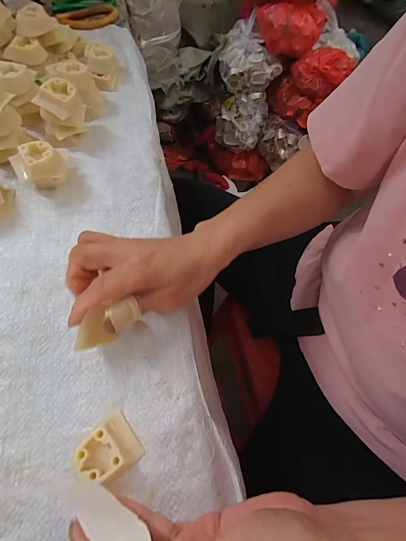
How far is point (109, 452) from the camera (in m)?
0.222
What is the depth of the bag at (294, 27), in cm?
105.4
